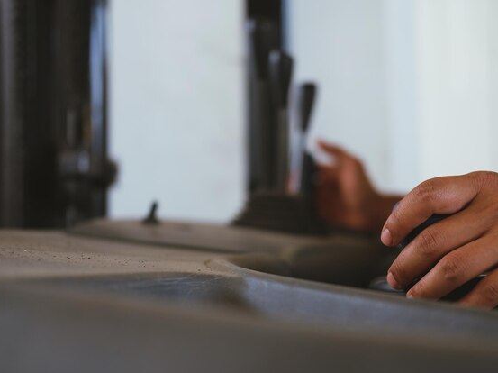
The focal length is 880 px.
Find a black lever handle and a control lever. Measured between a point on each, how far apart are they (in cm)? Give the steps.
Black lever handle: pixel (262, 45), depth ~ 114.6 cm
Control lever: pixel (259, 104), depth ~ 123.2 cm
Offset across the image ~ 7.0 cm
Depth offset = 123.2 - 114.6 = 8.6 cm
Distance = sqrt(offset across the image**2 + depth offset**2) = sqrt(7.0**2 + 8.6**2) = 11.1 cm
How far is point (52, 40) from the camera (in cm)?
112.8
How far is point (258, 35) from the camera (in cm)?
114.3
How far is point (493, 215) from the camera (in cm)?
65.2
